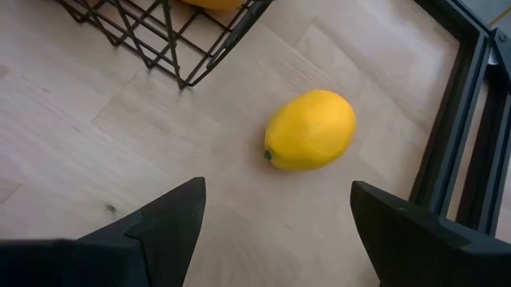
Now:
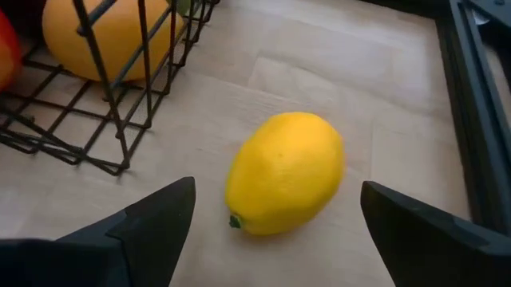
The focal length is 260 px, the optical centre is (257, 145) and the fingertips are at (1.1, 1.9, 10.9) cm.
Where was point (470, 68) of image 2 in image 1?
[463, 97]
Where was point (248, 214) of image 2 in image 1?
[281, 153]
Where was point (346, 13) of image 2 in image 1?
[393, 5]
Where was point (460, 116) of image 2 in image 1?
[436, 132]
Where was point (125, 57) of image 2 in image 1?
out of view
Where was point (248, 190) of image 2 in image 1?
[287, 138]
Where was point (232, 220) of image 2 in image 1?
[267, 153]
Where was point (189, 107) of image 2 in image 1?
[245, 48]
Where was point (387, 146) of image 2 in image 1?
[378, 135]
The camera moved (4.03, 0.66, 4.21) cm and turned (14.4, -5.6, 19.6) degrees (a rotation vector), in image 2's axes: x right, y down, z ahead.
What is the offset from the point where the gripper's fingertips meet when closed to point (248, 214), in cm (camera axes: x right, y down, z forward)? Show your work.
Same point in image 1: (281, 153)
Lens distortion: small
Corrected for the turn = (281, 153) rotated by (-14.4, 5.6, -19.6) degrees = (321, 206)
Shift in x = 321 − 248 = 73 px
Pixels from centre = 321 − 257 = 64 px
Depth = (focal length × move right − pixels from centre × move ahead) ÷ shift = (260 × 4.03 − 64 × 4.21) ÷ 73 = (1047.8 − 269.44) ÷ 73 = 778.36 ÷ 73 = 10.7 cm
Right of the camera = (x − centre x) × depth ÷ focal length = (248 − 257) × 10.7 ÷ 260 = -0.4 cm
Down from the camera = (y − centre y) × depth ÷ focal length = (214 − 145) × 10.7 ÷ 260 = 2.8 cm
Offset = (right, down, depth) − fingertips = (-0.4, 2.8, 10.7) − (1.1, 1.9, 10.9) = (-1.5, 0.9, -0.2) cm
Between the fingers? yes
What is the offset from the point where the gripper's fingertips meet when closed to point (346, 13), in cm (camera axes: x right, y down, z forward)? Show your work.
Same point in image 1: (393, 5)
Lens distortion: small
Corrected for the turn = (393, 5) rotated by (-14.4, 5.6, -19.6) degrees = (367, 38)
Shift in y = 38 − 13 = 25 px
Pixels from centre = 38 − 145 = -107 px
Depth = (focal length × move down − pixels from centre × move ahead) ÷ shift = (260 × 0.66 − (-107) × 4.21) ÷ 25 = (171.6 − (-450.47)) ÷ 25 = 622.07 ÷ 25 = 24.9 cm
Right of the camera ≈ 8.6 cm
Down from the camera ≈ -12.9 cm
Offset = (right, down, depth) − fingertips = (8.6, -12.9, 24.9) − (1.1, 1.9, 10.9) = (7.5, -14.8, 14.0) cm
Between the fingers? no
